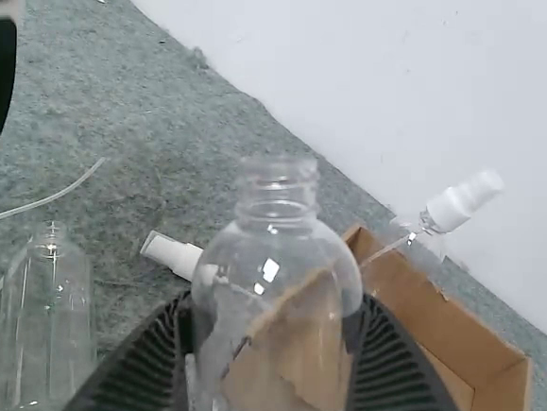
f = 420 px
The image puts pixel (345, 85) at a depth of 45.7 cm.
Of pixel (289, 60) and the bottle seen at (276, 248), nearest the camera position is the bottle seen at (276, 248).
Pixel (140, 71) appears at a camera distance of 45.5 cm.
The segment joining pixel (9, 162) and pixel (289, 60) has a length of 30.2 cm.
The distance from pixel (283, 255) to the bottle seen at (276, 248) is 0.3 cm.
